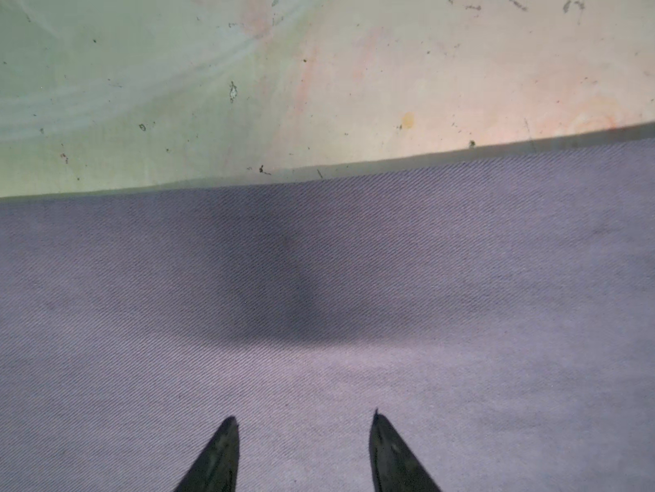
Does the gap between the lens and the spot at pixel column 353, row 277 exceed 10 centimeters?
yes
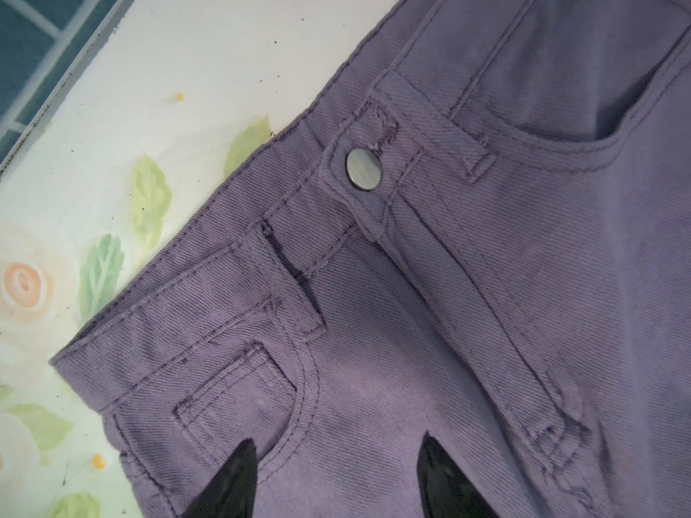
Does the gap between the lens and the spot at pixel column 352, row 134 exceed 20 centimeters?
no
